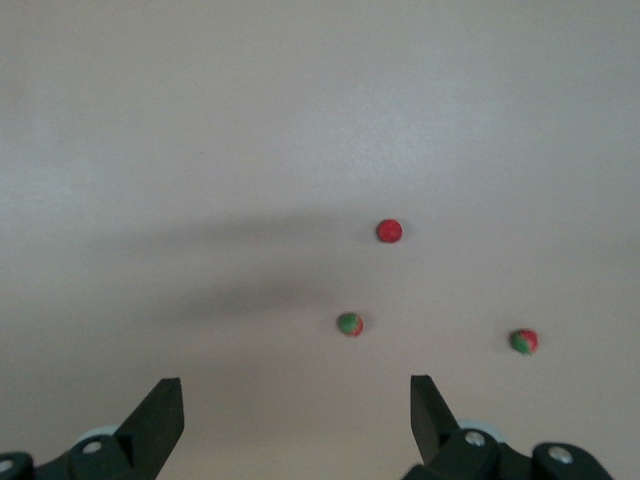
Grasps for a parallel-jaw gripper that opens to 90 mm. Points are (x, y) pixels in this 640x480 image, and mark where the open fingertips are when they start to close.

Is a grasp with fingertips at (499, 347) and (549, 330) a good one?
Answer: Yes

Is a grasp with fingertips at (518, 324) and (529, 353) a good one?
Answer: Yes

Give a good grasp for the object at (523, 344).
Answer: [[507, 342], [541, 337]]

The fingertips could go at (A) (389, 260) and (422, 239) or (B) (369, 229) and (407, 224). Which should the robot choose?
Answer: B

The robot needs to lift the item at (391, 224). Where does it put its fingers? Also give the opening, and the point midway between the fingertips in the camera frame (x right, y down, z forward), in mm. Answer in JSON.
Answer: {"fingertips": [[374, 243], [403, 217]], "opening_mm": 52, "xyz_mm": [89, -15, 519]}

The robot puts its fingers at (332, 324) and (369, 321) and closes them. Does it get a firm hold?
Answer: Yes

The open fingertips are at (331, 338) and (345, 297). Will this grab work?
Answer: No

